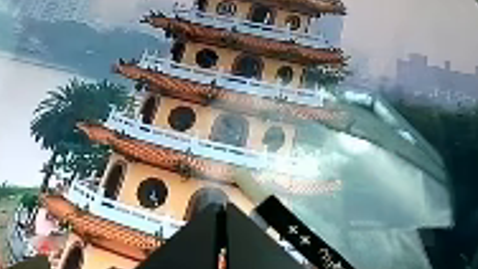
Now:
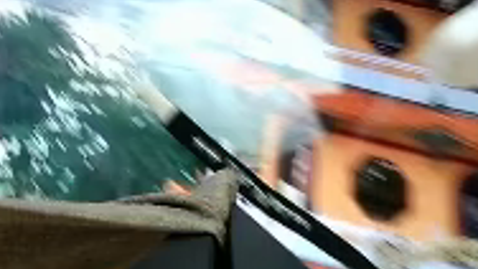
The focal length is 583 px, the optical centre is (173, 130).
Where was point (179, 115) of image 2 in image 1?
[275, 201]
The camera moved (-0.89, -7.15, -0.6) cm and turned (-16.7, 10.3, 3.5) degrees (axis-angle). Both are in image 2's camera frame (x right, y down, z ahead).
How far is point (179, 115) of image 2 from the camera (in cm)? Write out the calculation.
Same point in image 1: (275, 201)
Lens distortion: small
Without the rotation = (275, 201) rotated by (16.7, -10.3, -3.5) degrees = (168, 26)
Disparity in y = 26 − 115 = -89 px
Pixels from centre = 26 − 130 = -104 px
Depth = (focal length × move down − pixels from centre × move ahead) / disparity = (583 × (-7.15) − (-104) × (-0.6)) / (-89) = (-4168.45 − 62.4) / (-89) = -4230.85 / (-89) = 47.5 cm
